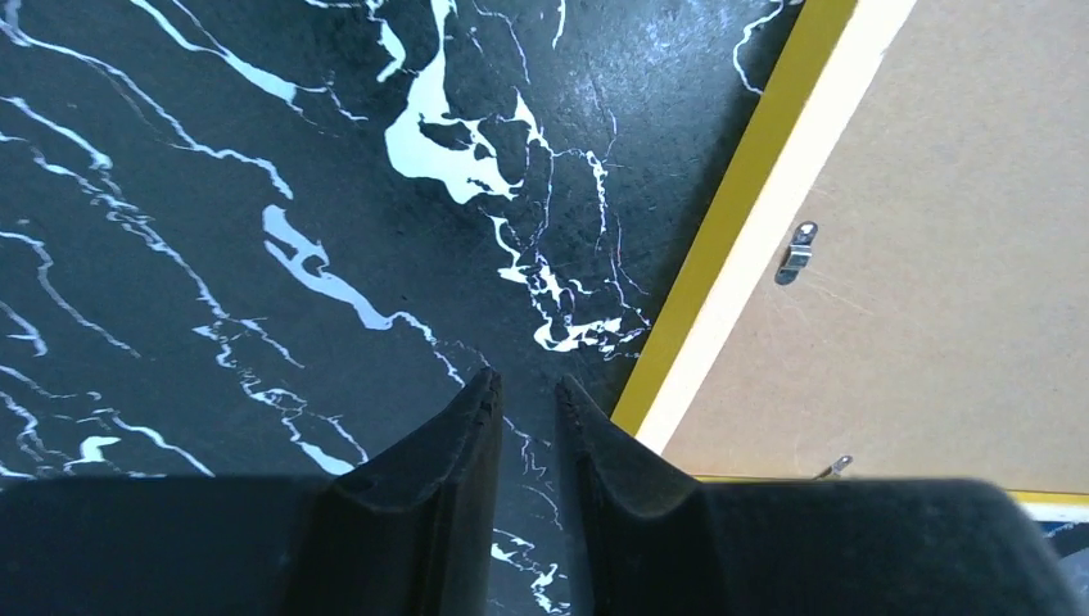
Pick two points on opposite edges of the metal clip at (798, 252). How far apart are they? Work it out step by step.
Actual span ≈ 2.3 cm
Edges: (784, 285), (812, 223)
Span in pixels = √((812 - 784)² + (285 - 223)²) = 68 px
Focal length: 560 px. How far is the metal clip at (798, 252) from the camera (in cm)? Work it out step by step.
Distance from the camera = focal length · actual span / span in pixels = 560 · 2.3 / 68 = 18.9 cm
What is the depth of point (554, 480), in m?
0.24
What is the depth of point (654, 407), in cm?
20.6
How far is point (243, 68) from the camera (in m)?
0.13
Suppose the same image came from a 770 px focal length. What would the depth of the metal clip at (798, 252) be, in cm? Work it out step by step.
Distance from the camera = focal length · actual span / span in pixels = 770 · 2.3 / 68 = 26.0 cm
